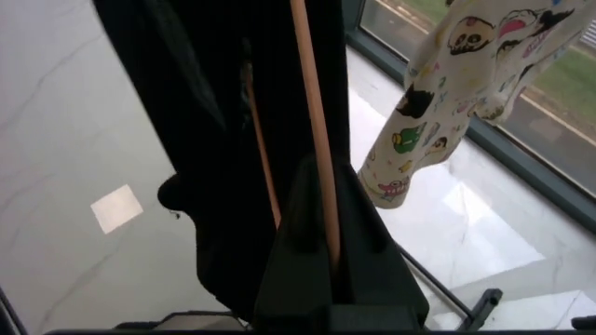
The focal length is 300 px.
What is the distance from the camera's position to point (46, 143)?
1114 millimetres

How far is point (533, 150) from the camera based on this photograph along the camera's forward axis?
1.26m

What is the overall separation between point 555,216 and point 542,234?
0.12m

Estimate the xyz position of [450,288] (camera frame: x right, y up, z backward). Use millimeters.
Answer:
(517, -411, -1006)

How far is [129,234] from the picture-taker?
100.3 cm

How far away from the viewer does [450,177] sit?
1225 millimetres

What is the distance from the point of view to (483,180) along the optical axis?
1.23m

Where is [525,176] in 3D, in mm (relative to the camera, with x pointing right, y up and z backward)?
(953, -40, -1238)

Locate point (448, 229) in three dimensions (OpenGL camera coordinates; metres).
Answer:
(0.562, -0.233, -1.110)

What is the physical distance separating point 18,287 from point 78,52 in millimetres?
1004

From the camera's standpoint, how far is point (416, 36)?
1.38 meters

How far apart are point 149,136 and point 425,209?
3.647 feet

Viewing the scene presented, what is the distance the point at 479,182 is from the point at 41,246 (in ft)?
5.27

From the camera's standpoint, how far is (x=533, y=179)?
48.12 inches

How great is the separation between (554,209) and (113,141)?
1.77 meters

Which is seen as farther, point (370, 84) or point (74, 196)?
point (370, 84)

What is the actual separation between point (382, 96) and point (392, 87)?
0.09m

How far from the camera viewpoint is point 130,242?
99.1 cm

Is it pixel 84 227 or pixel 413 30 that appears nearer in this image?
pixel 84 227

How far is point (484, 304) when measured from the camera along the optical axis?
0.96 metres
